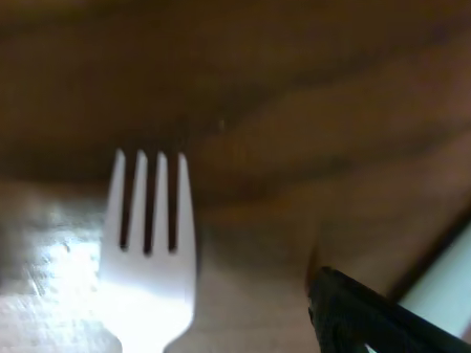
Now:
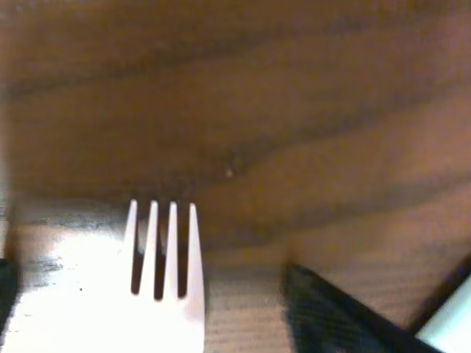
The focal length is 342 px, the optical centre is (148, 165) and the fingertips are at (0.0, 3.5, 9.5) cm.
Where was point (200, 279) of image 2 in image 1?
[192, 232]
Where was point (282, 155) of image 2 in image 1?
[276, 105]
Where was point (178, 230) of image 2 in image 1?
[169, 184]
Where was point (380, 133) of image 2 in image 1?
[376, 79]
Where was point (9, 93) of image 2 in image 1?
out of view
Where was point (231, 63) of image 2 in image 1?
[221, 1]
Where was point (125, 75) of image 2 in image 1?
[109, 15]
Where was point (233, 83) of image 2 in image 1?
[223, 23]
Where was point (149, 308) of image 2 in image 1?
[138, 269]
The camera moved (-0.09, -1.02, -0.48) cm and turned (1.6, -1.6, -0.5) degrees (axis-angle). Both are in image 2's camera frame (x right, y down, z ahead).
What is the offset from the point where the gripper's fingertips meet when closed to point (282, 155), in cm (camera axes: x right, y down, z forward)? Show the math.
Same point in image 1: (276, 105)
Lens distortion: small
Corrected for the turn = (276, 105) rotated by (-1.6, 1.6, 0.5) degrees = (287, 115)
Parallax in y = 115 - 155 = -40 px
Pixels from centre = 115 - 165 = -50 px
Depth = (focal length · move down - pixels from centre · move ahead) / parallax = (342 · (-1.02) - (-50) · (-0.48)) / (-40) = (-348.84 - 24) / (-40) = -372.84 / (-40) = 9.3 cm
Right of the camera = (x - centre x) · depth / focal length = (282 - 148) · 9.3 / 342 = 3.6 cm
Down from the camera = (y - centre y) · depth / focal length = (155 - 165) · 9.3 / 342 = -0.3 cm
From the fingertips = (right, down, depth) - fingertips = (3.6, -0.3, 9.3) - (0.0, 3.5, 9.5) = (3.6, -3.8, -0.2) cm
Would closing now pinch that exact spot? no
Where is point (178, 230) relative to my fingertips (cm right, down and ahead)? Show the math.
Same point in image 1: (169, 184)
Lens distortion: small
Corrected for the turn = (169, 184) rotated by (-1.6, 1.6, 0.5) degrees = (178, 194)
Parallax in y = 194 - 230 = -36 px
Pixels from centre = 194 - 165 = 29 px
Depth = (focal length · move down - pixels from centre · move ahead) / parallax = (342 · (-1.02) - 29 · (-0.48)) / (-36) = (-348.84 - (-13.92)) / (-36) = -334.92 / (-36) = 9.3 cm
Right of the camera = (x - centre x) · depth / focal length = (178 - 148) · 9.3 / 342 = 0.8 cm
Down from the camera = (y - centre y) · depth / focal length = (230 - 165) · 9.3 / 342 = 1.8 cm
From the fingertips = (right, down, depth) - fingertips = (0.8, 1.8, 9.3) - (0.0, 3.5, 9.5) = (0.8, -1.7, -0.2) cm
Would closing now pinch that exact spot? maybe
